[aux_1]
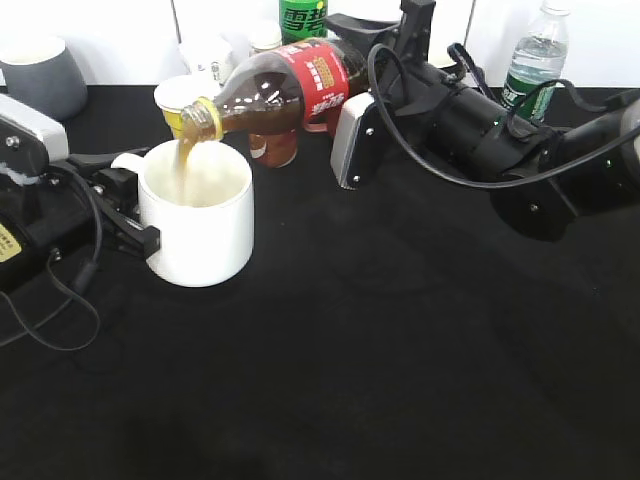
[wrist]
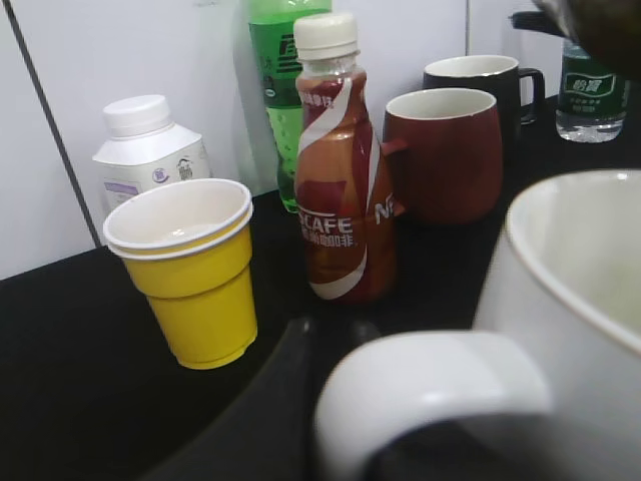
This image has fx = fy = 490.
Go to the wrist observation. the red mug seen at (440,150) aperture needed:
7.8 cm.
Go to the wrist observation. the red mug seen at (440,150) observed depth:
33.1 cm.
